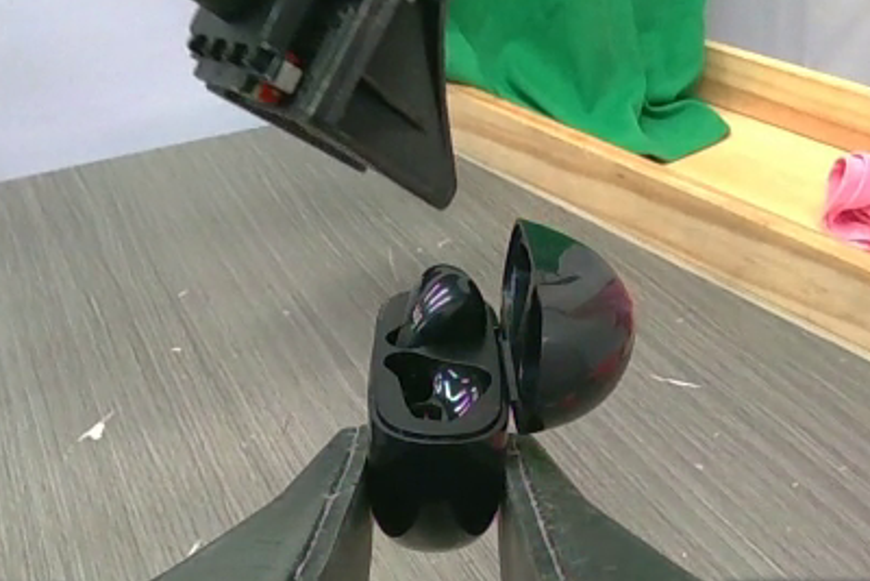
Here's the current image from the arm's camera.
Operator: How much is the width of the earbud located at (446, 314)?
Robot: Just about 1.3 cm.
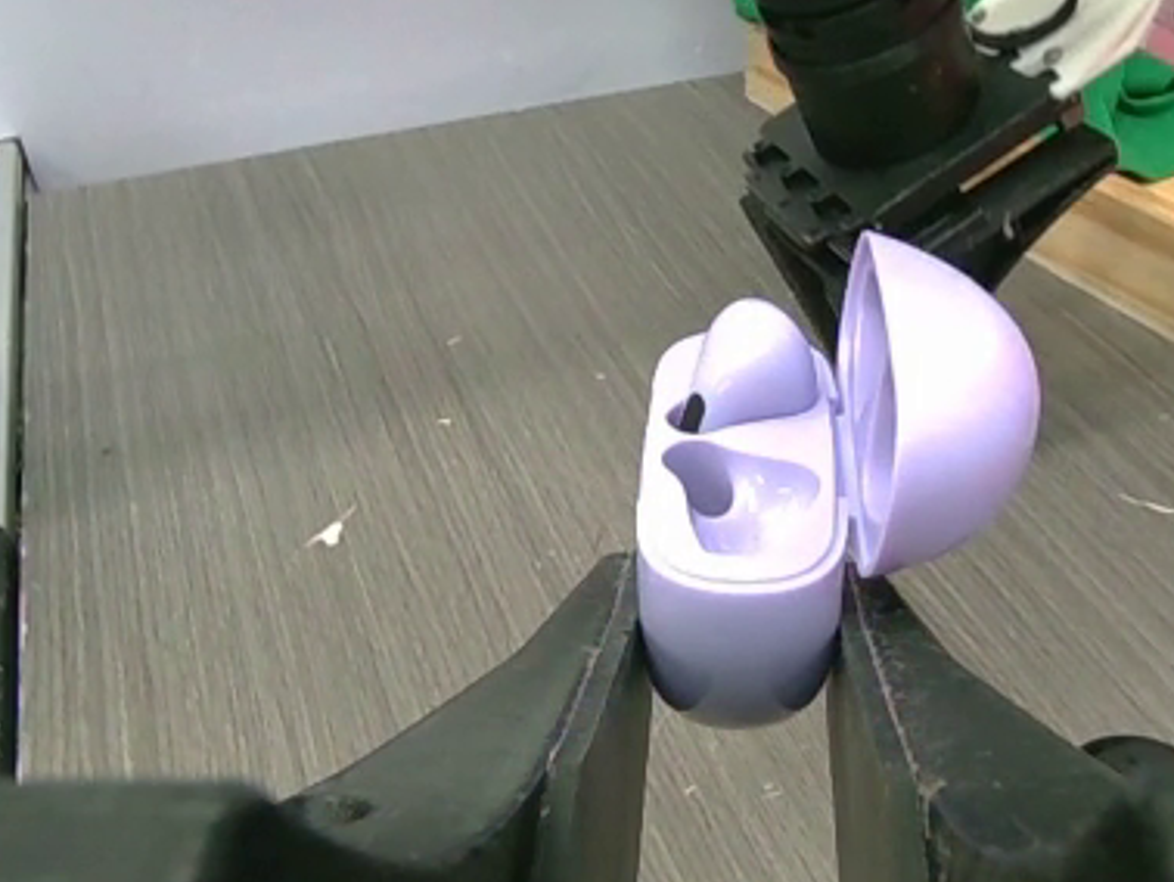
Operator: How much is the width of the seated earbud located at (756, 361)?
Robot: Just about 1.3 cm.
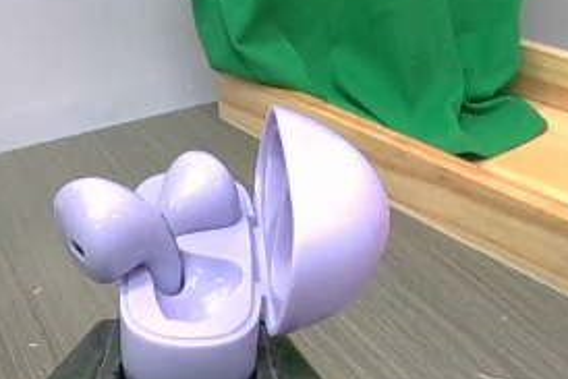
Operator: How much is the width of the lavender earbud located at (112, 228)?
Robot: Just about 1.7 cm.
